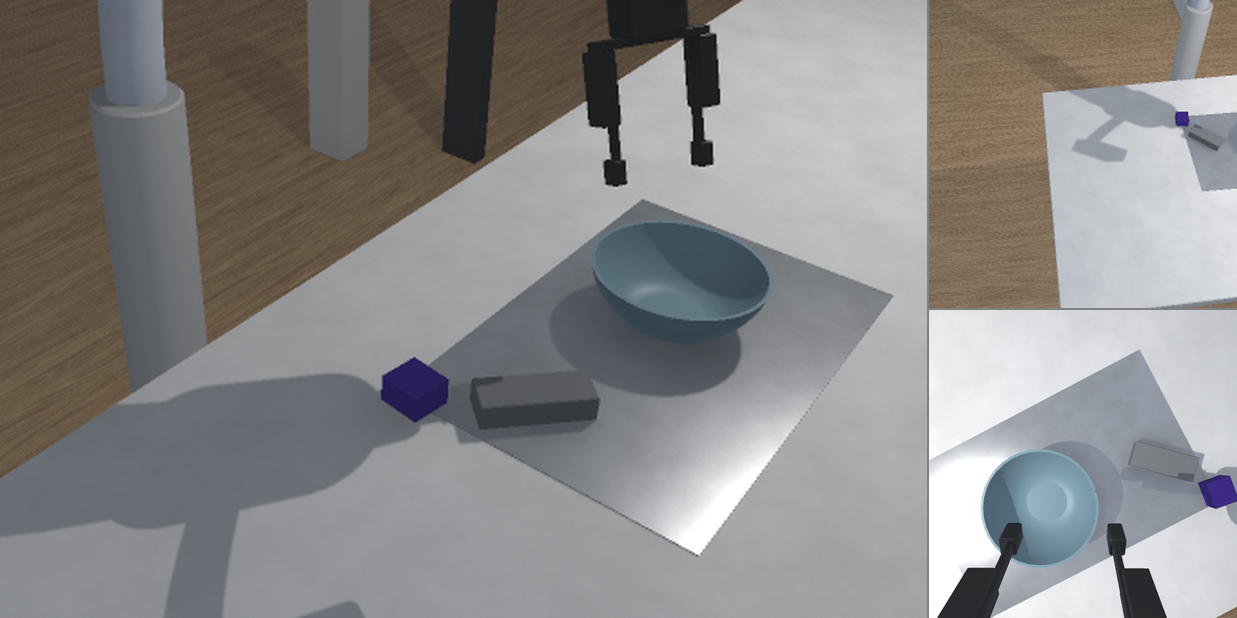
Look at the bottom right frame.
| the block seen at (1163, 461) forward separation from the fingertips along the gripper's pointing direction | 122 mm |
| end effector line-up move for the block seen at (1163, 461) | 116 mm to the right, 7 mm up |
